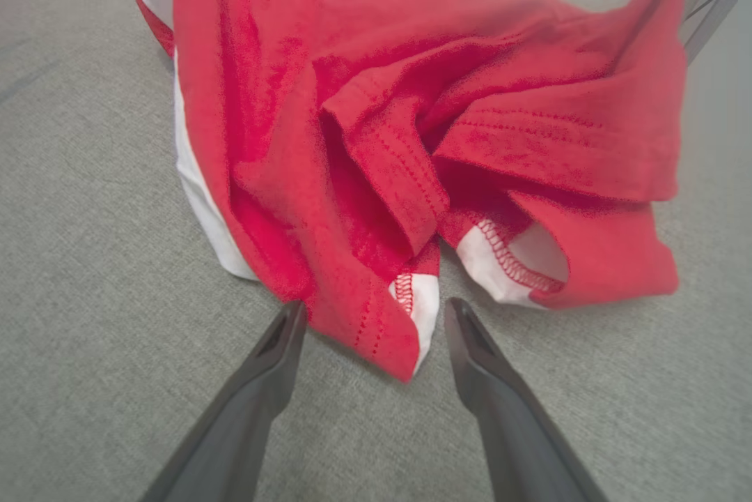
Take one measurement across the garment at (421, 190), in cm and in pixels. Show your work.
Physical size ≈ 15.6 cm
Edge pixels: (185, 190), (675, 190)
Size in the image = 675 − 185 = 490 px
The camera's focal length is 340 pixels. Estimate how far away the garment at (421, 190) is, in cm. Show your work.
Depth = focal length × physical size / size in the image = 340 × 15.6 / 490 = 10.8 cm
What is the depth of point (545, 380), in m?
0.113
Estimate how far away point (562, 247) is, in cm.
9.4
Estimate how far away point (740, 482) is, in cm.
9.8
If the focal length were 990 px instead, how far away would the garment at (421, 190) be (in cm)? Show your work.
Depth = focal length × physical size / size in the image = 990 × 15.6 / 490 = 31.5 cm
